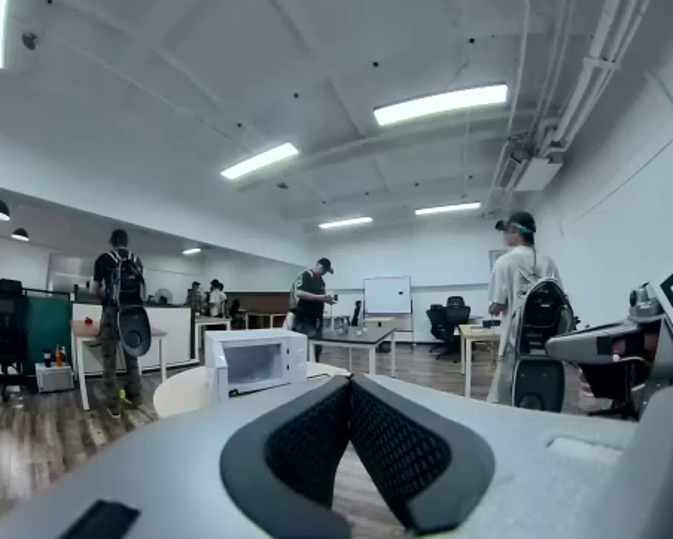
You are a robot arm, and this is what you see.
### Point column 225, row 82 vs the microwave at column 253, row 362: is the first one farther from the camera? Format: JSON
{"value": true}

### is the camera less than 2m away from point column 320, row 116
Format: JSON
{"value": false}

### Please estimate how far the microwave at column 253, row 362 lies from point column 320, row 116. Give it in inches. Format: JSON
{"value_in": 124.6}

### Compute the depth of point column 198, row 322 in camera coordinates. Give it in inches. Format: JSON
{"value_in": 142.5}

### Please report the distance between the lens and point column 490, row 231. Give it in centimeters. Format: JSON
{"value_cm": 480.3}

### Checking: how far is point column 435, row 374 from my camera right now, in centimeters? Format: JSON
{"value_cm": 316.6}

